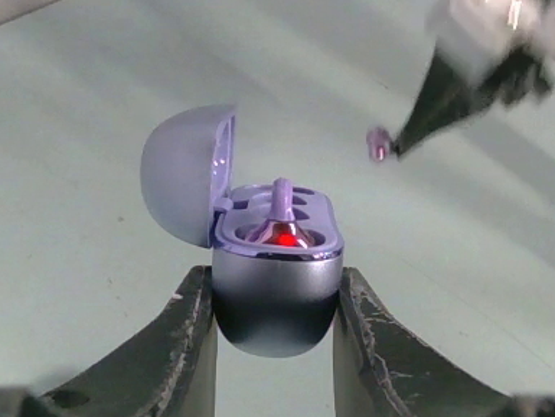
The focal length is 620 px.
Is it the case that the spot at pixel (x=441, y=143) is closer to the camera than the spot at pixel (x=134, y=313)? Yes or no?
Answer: no
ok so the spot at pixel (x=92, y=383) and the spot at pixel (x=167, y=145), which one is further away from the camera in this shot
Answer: spot at pixel (x=167, y=145)
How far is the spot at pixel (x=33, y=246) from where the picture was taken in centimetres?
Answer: 47.4
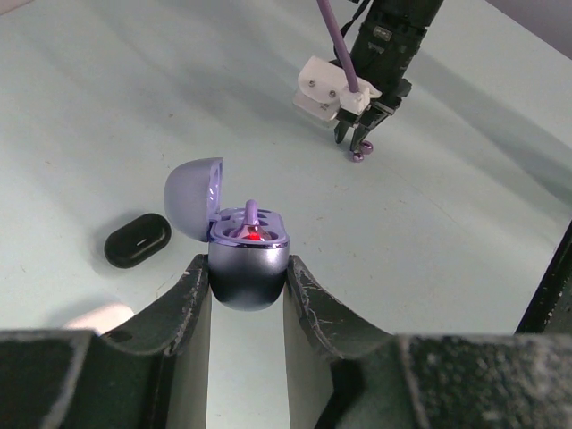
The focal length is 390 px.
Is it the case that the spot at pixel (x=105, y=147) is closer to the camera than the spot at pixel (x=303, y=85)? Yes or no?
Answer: no
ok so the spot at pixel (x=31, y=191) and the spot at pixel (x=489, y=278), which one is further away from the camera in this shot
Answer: spot at pixel (x=489, y=278)
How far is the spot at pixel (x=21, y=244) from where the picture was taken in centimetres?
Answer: 35.1
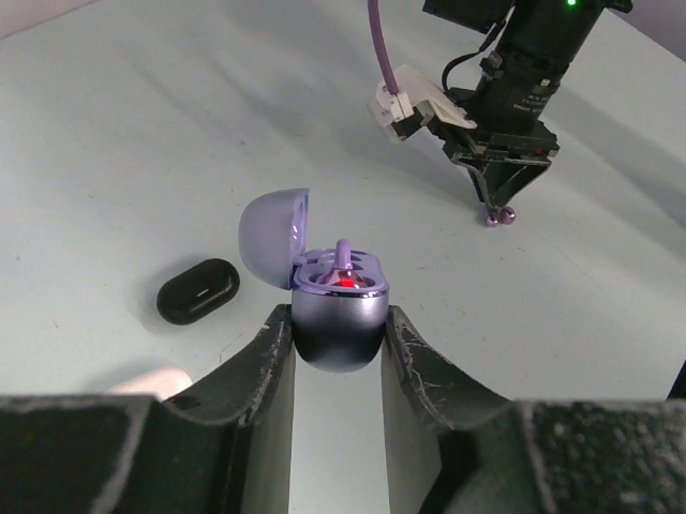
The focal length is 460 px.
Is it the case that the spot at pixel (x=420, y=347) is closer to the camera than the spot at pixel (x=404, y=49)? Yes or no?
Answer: yes
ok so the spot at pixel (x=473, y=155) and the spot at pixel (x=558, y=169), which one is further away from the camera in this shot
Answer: spot at pixel (x=558, y=169)
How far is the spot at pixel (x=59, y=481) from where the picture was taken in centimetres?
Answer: 3.0
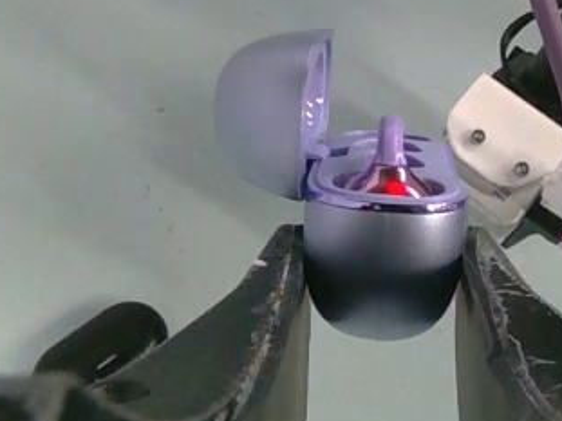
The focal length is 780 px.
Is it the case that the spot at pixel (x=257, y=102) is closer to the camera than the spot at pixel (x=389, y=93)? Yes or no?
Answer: yes
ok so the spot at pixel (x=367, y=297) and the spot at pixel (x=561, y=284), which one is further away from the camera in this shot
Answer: spot at pixel (x=561, y=284)
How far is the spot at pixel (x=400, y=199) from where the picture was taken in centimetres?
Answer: 11.9
